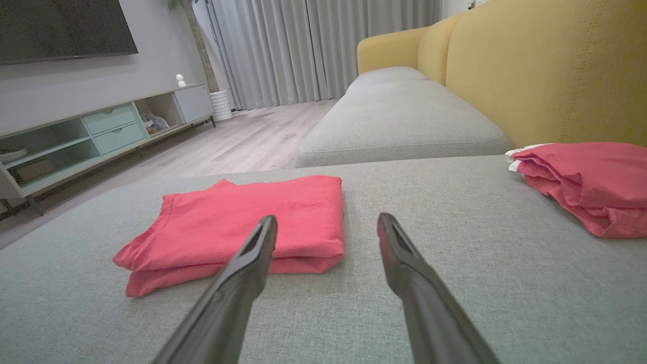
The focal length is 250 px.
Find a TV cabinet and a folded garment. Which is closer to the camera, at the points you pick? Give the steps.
TV cabinet: at (76, 136), depth: about 166.6 cm
Folded garment: at (243, 217), depth: about 24.6 cm
Depths: 24.6 < 166.6
Closer to the camera: folded garment
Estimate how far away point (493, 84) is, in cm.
72.1
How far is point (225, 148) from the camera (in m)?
2.061
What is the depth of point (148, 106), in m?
2.447
